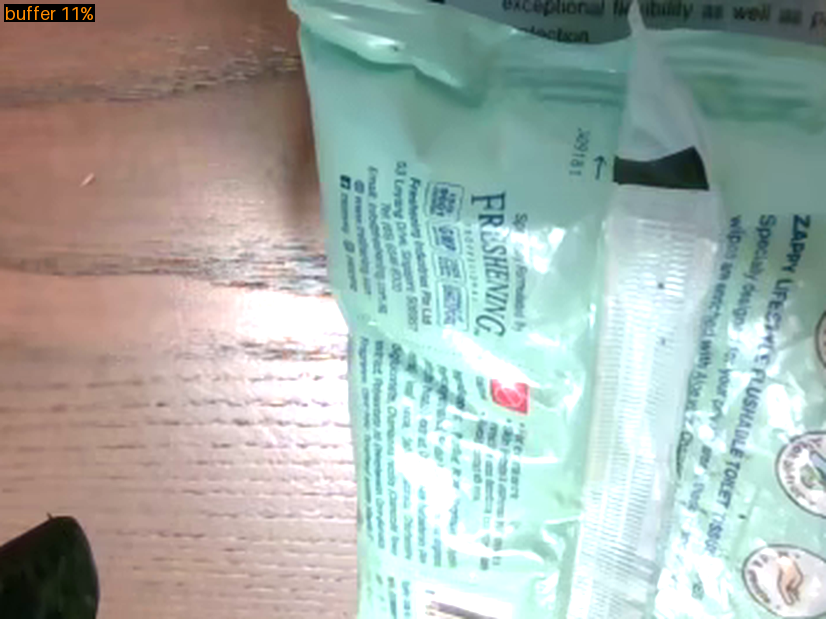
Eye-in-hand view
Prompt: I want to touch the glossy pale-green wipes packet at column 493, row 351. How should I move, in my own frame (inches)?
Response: right 0.2 / up 1.0 / forward 0.6

